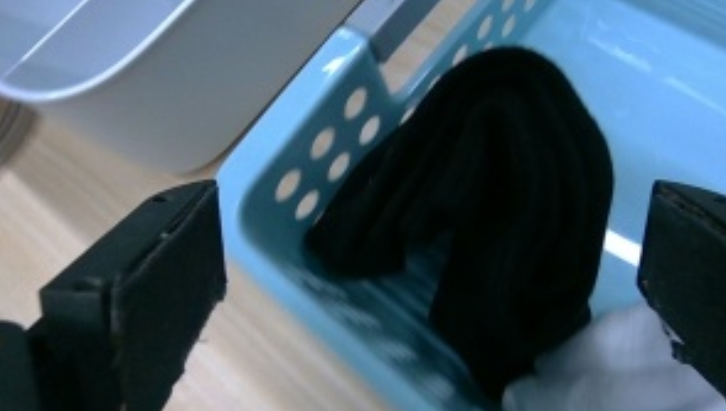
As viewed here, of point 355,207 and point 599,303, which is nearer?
point 355,207

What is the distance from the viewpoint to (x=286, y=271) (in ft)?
0.42

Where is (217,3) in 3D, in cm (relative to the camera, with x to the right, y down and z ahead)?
(-4.6, -6.5, 16.9)

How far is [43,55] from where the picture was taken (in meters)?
0.20

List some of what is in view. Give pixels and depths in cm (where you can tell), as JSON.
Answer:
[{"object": "white sock", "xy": [631, 397]}, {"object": "black sock", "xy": [505, 237], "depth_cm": 12.8}]

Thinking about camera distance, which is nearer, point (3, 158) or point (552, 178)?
point (552, 178)

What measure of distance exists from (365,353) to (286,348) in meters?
0.10

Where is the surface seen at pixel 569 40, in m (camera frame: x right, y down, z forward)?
(0.087, -0.070, 0.218)

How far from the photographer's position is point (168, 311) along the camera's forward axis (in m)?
0.07

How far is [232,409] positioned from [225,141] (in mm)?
105

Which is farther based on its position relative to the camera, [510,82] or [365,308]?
[365,308]

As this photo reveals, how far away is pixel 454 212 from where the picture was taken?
13.5cm

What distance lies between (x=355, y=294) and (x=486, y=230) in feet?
0.21

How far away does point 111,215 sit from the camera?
0.777 feet

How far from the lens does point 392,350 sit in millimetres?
137

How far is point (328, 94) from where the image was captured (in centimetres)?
14.1

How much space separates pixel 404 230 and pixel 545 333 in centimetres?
4.3

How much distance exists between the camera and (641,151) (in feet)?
0.65
